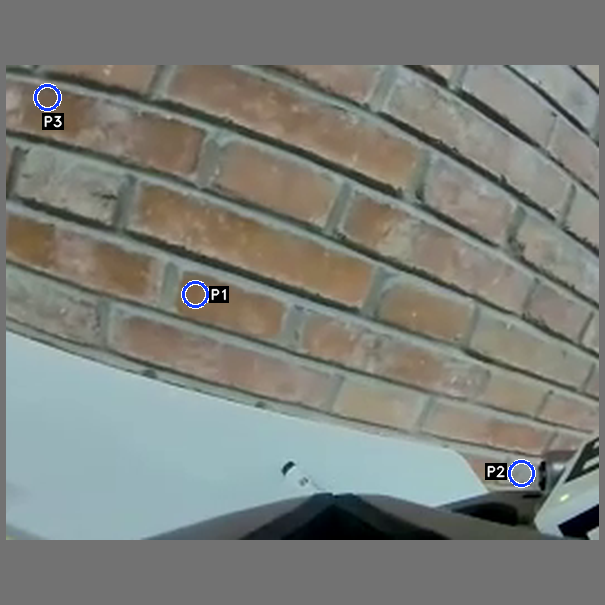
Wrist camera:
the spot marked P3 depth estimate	247 millimeters
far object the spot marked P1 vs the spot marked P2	the spot marked P2
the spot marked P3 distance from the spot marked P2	749 millimeters
